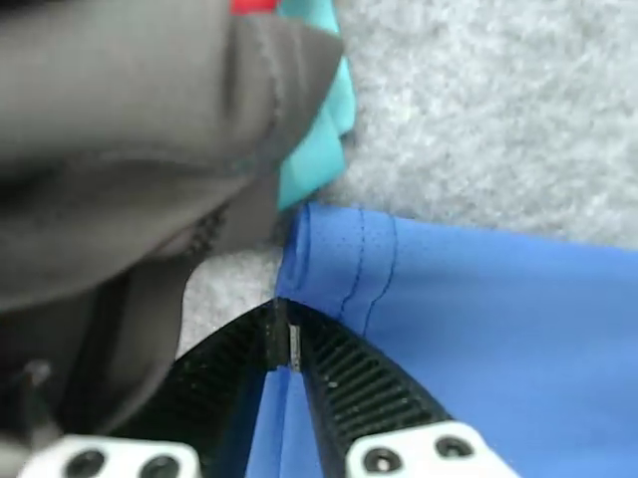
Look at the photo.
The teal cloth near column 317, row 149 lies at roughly 0.09 m from the camera.
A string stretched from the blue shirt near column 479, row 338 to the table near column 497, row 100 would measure 0.06 m.
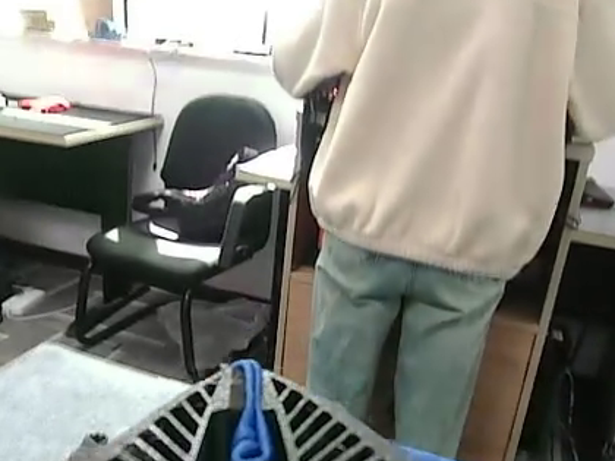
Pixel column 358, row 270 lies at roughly 1.16 m from the camera.
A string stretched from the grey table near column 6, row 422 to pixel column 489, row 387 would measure 1.01 m.
